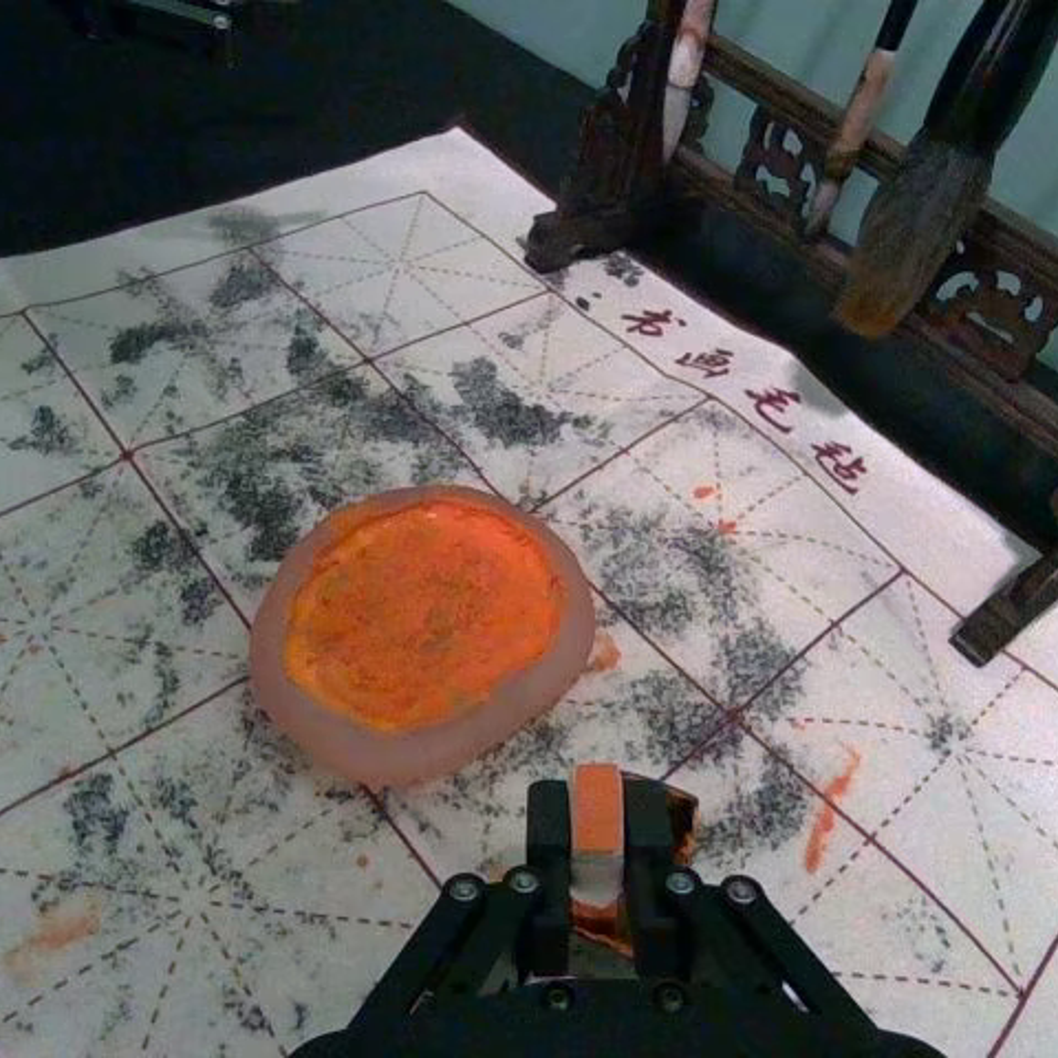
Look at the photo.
Edge to edge, how wide is the orange dish at 424,622? No need to be exact.

~10 cm

